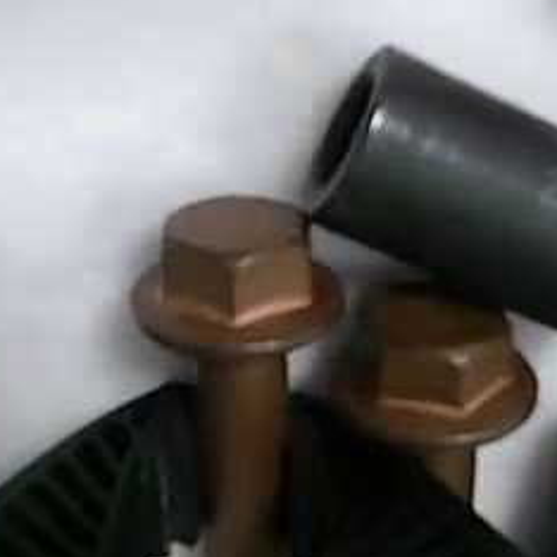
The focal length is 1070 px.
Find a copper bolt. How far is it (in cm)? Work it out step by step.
Position in the image: (434, 379)
Endpoints: (393, 442), (480, 308)
Size in pixels = sqrt((480 - 393)^2 + (442 - 308)^2) = 160 px
Actual size: about 1.7 cm
Distance from the camera = focal length * actual size / size in pixels = 1070 * 1.7 / 160 = 11.4 cm
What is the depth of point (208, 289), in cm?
10.6
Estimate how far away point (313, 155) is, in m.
0.110
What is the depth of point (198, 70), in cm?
10.6
